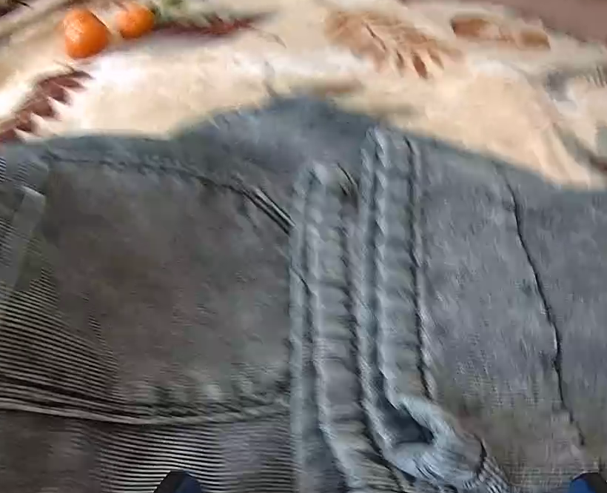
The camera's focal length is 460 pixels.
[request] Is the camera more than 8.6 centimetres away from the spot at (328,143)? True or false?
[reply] True.
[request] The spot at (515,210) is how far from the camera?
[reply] 19.2 centimetres.
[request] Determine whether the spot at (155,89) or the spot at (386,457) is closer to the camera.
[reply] The spot at (386,457).
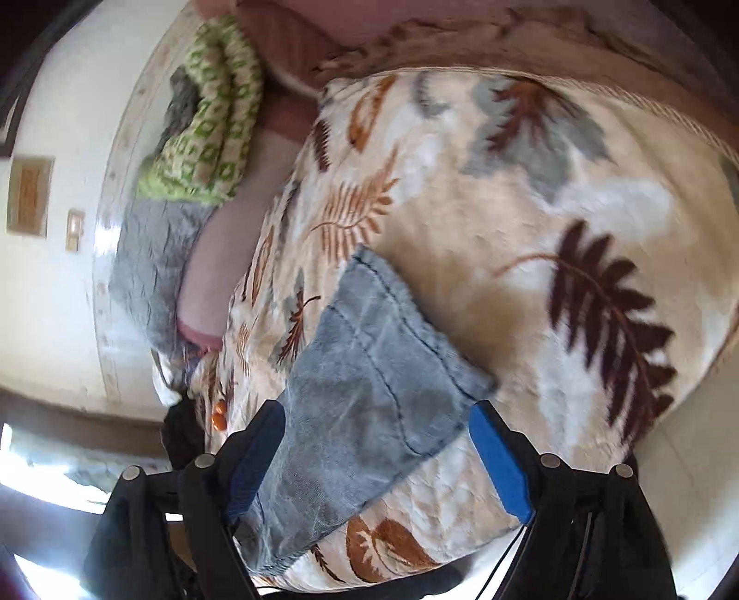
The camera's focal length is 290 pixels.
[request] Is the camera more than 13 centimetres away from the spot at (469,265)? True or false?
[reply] True.
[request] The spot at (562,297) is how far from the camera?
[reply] 12.3 centimetres.
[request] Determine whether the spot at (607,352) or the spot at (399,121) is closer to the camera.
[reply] The spot at (607,352).
